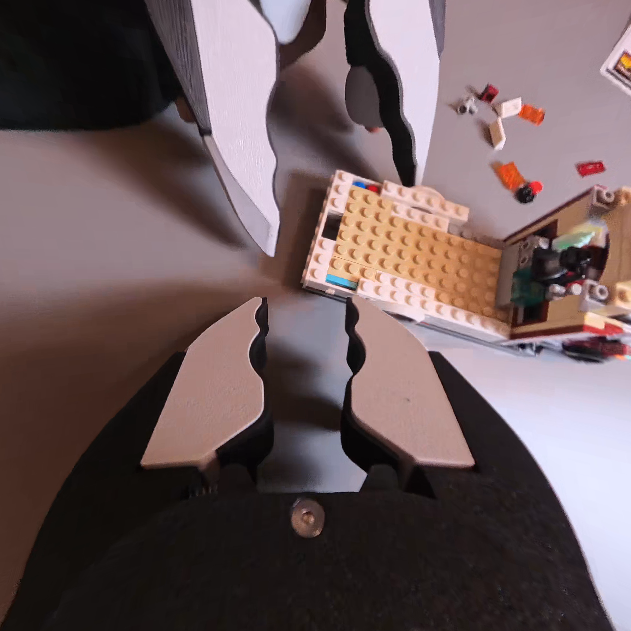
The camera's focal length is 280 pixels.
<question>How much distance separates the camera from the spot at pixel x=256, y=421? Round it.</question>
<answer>It's 7 cm away.</answer>
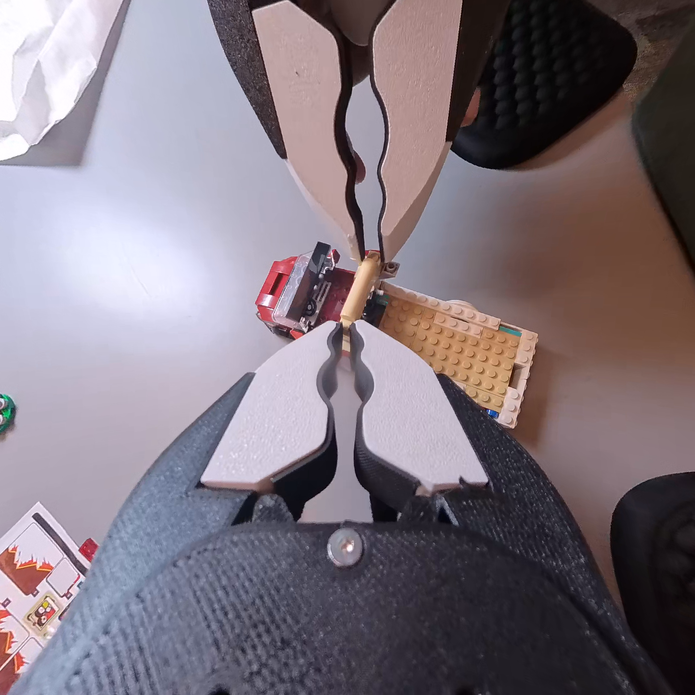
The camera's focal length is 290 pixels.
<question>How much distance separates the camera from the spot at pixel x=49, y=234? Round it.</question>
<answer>It's 25 cm away.</answer>
